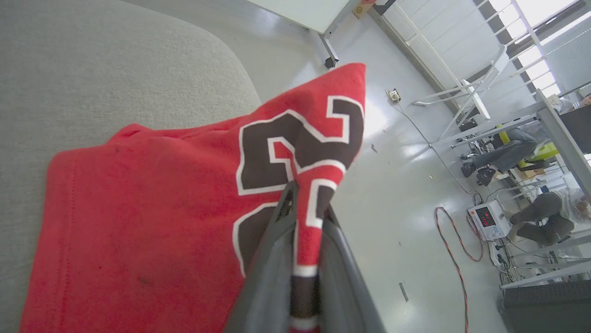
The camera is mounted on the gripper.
The depth of the grey bench @ (x=92, y=69) is 8.0 inches.
Between the surface at (x=190, y=31) and the surface at (x=210, y=173), the one closer to the camera is the surface at (x=210, y=173).
Of the surface at (x=365, y=32) and the surface at (x=58, y=293), the lower depth value goes to the surface at (x=58, y=293).
The garment @ (x=138, y=207) sits 6.0 inches from the camera.
Comparing the surface at (x=177, y=306) and the surface at (x=486, y=19), the more distant object is the surface at (x=486, y=19).
The estimated depth of the surface at (x=302, y=37) from the camera is 51.8 inches.
The vector from the surface at (x=302, y=37) to the grey bench @ (x=92, y=69) has a length of 51.5 inches.
